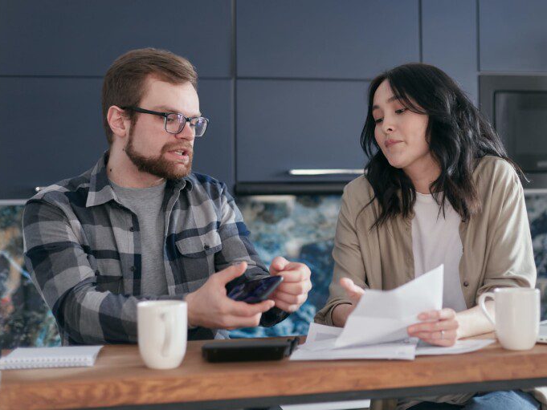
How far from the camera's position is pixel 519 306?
1.15 m

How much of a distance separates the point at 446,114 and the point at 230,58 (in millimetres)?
1022

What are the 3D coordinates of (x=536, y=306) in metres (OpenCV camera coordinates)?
(0.45, 0.18, 1.15)

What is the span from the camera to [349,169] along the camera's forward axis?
8.57 feet

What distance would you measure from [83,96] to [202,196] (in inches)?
34.1

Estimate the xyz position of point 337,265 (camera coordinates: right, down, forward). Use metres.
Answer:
(0.17, 0.16, 1.76)

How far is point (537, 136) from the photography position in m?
2.74

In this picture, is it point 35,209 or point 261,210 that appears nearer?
point 35,209

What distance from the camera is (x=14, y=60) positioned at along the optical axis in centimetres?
237

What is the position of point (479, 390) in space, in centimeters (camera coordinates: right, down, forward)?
(33, 30, 107)

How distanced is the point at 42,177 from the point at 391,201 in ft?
4.24

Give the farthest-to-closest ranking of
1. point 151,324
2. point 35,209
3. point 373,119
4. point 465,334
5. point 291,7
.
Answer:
point 291,7 > point 373,119 > point 35,209 > point 465,334 > point 151,324

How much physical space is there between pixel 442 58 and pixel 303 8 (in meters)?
0.60

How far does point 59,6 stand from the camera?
2391 millimetres

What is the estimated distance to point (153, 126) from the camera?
5.71 feet

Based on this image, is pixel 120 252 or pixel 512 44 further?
pixel 512 44

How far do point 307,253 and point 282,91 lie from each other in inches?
28.8

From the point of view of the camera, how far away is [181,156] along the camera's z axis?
174 cm

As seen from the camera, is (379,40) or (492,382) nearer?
(492,382)

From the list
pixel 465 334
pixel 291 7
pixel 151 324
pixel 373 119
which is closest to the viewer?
pixel 151 324

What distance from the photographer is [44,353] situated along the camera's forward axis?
110 cm

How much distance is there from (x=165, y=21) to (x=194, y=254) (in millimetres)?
1113

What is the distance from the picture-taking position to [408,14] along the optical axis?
265 cm
